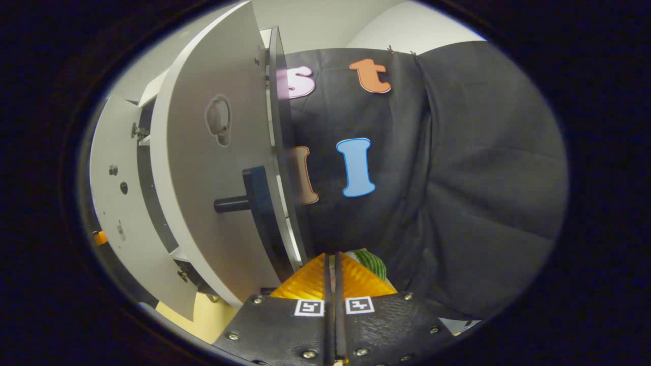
From the viewpoint of this photo, pixel (290, 232) is 32.5 centimeters away.
From the lens, pixel (393, 250) is about 96.0 centimeters away.
The z-distance from the camera to pixel (403, 174) is 78.1 centimeters.
Measured point to point, pixel (378, 298) and pixel (393, 250) are 107.9 centimeters apart.
Pixel (449, 100) is at a depth of 54.8 centimeters.
From where the picture was taken, pixel (378, 298) is about 6.2 centimeters away.
Between pixel (328, 238) and pixel (298, 154), the one lying at greater depth is pixel (328, 238).
